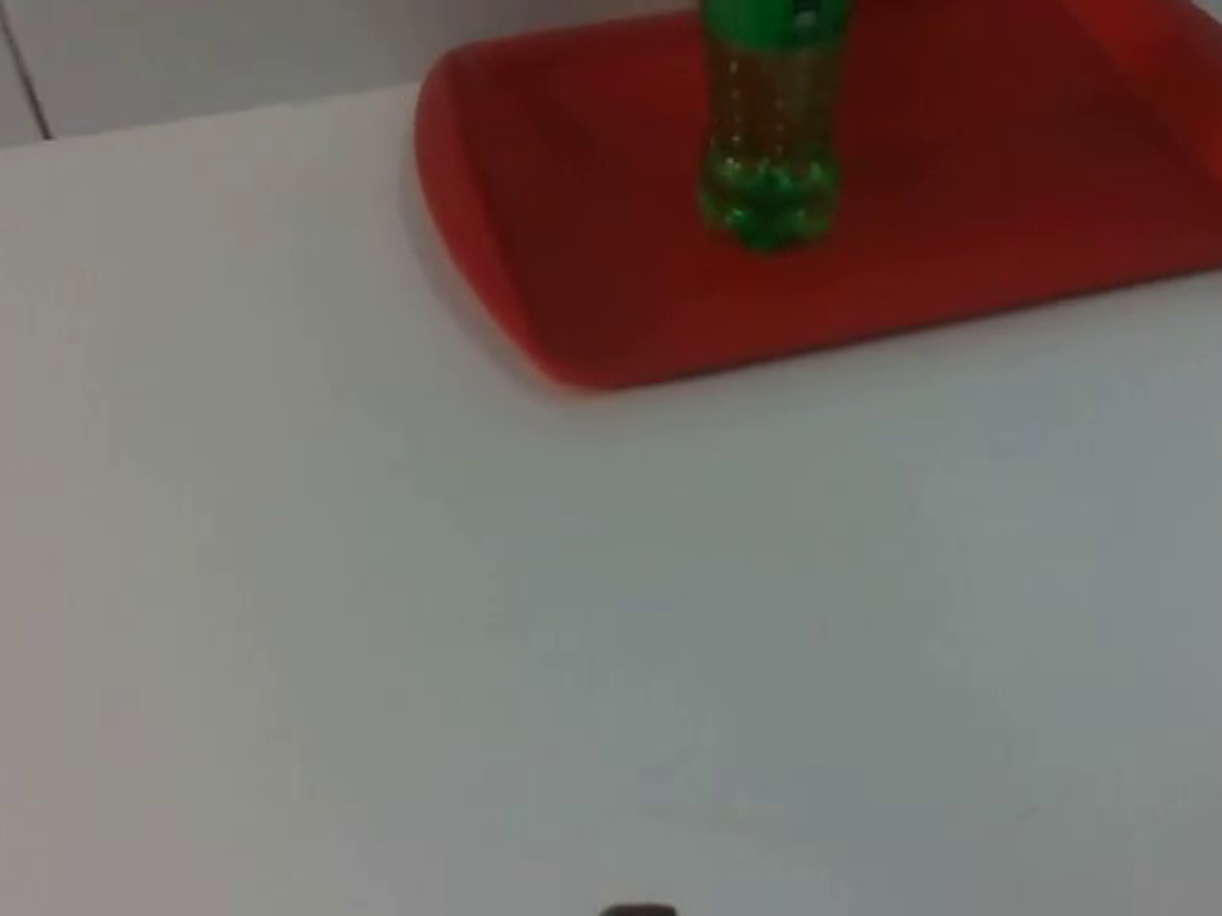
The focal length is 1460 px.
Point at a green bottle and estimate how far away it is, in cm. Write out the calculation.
Position in the image: (773, 49)
Edge pixels: (712, 124), (834, 125)
Size in the image = sqrt((834 - 712)^2 + (125 - 124)^2) = 122 px
Real size ≈ 5.0 cm
Distance from the camera = focal length * real size / size in the image = 1460 * 5.0 / 122 = 59.8 cm
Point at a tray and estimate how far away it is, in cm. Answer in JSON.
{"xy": [1043, 149], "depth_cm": 68.9}
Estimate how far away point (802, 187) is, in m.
0.62
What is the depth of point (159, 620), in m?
0.51
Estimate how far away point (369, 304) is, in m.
0.62
